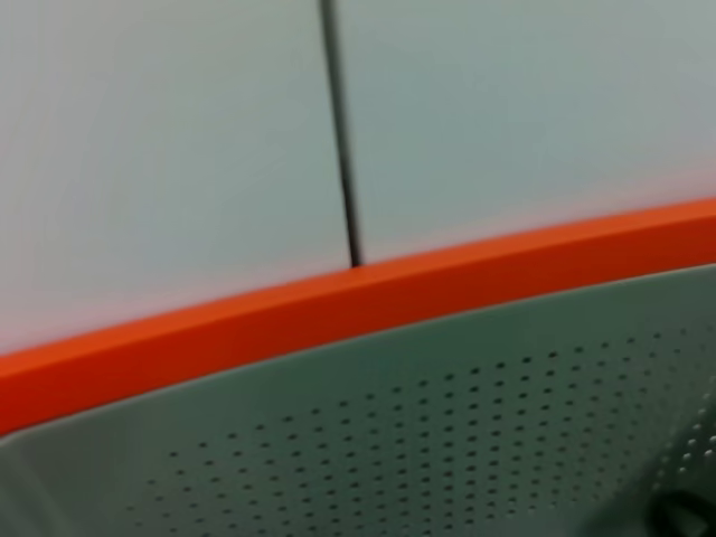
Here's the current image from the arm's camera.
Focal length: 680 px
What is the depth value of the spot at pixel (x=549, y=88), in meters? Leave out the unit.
0.198
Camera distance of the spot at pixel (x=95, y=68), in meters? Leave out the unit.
0.171
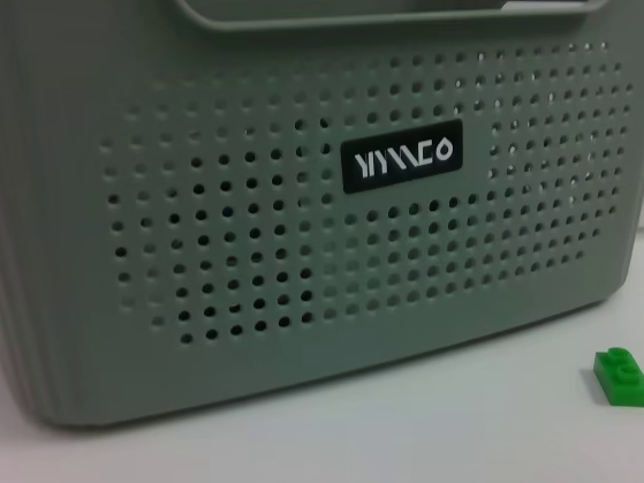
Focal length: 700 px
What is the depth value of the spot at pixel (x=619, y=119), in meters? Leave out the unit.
0.348
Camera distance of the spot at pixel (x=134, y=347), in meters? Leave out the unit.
0.277
